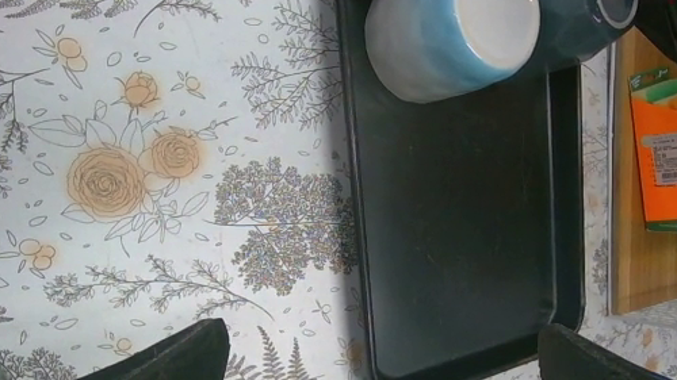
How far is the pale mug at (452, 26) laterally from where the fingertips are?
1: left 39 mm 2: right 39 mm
2
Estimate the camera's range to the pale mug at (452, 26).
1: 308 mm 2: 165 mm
1
